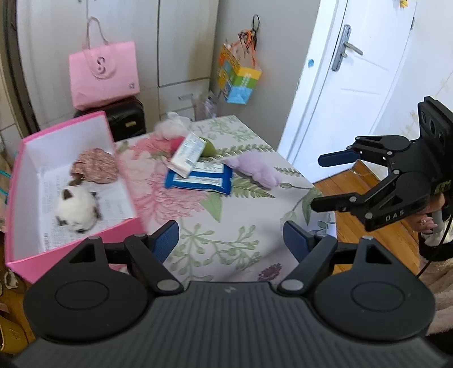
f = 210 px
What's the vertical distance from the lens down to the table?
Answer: Roughly 30.9 centimeters
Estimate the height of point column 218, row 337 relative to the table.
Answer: Roughly 25.4 centimeters
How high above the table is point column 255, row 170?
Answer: Roughly 3.2 centimeters
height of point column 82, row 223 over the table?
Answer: Roughly 3.8 centimeters
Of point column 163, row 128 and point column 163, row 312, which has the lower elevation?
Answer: Point column 163, row 128
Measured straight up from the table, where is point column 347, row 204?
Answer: Roughly 17.9 centimeters
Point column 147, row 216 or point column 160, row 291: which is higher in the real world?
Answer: Point column 160, row 291
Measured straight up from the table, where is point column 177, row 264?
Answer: Roughly 0.0 centimeters
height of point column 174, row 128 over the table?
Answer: Roughly 3.9 centimeters
